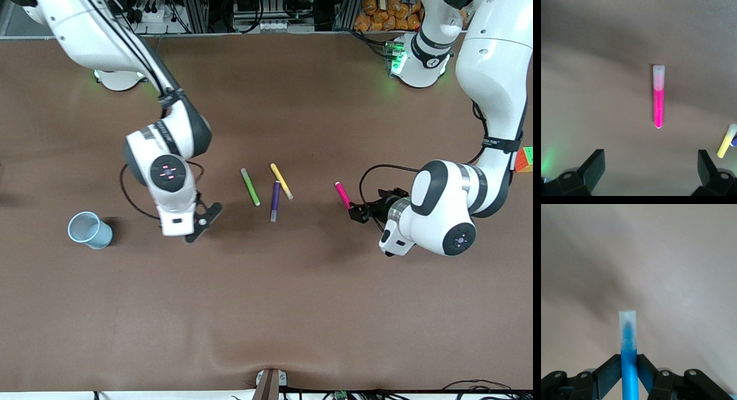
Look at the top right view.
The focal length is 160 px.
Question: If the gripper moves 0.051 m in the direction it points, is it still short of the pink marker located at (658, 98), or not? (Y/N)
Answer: Y

